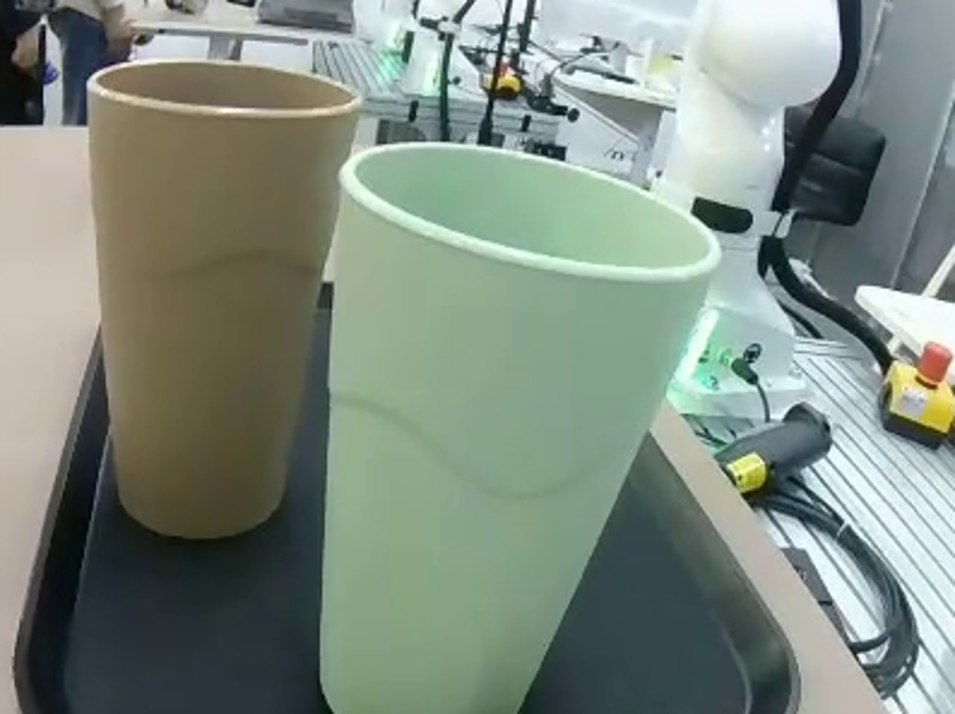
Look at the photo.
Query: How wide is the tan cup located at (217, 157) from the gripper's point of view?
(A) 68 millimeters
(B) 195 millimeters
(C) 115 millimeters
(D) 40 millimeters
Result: A
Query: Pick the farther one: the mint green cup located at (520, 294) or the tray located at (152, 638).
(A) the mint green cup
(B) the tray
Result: B
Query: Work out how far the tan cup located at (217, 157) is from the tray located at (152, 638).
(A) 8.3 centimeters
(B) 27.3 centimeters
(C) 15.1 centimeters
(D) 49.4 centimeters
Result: C
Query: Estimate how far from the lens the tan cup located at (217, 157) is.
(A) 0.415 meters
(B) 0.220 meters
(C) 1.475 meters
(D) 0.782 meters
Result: B
